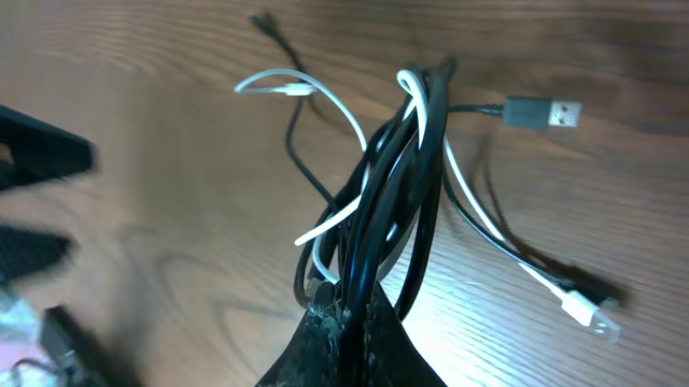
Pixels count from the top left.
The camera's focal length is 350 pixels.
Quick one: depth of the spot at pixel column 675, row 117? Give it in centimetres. 17.7 centimetres
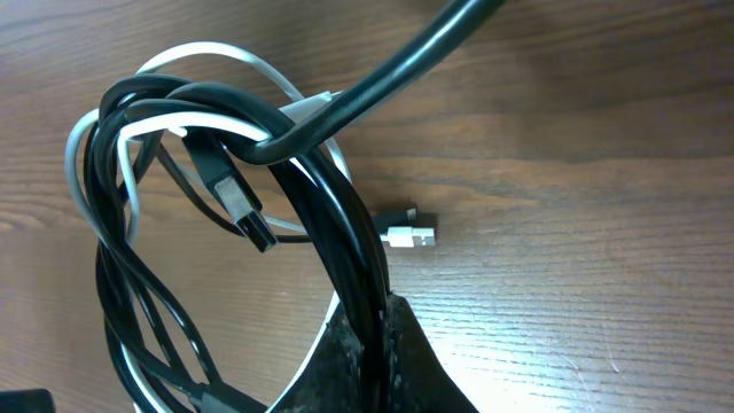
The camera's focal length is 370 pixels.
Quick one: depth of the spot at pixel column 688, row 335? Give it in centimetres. 16.6 centimetres
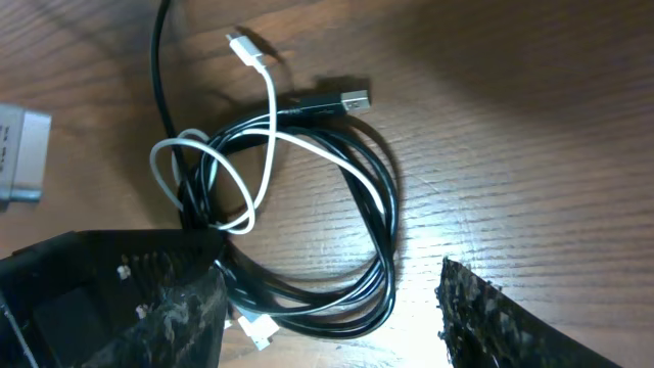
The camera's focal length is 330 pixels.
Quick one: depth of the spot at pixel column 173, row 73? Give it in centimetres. 20.8 centimetres
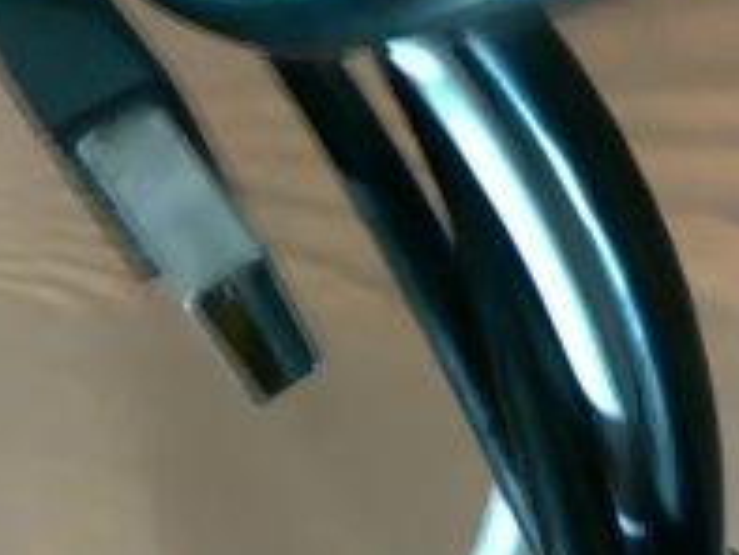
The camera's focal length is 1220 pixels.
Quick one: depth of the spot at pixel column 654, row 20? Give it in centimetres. 23.4 centimetres
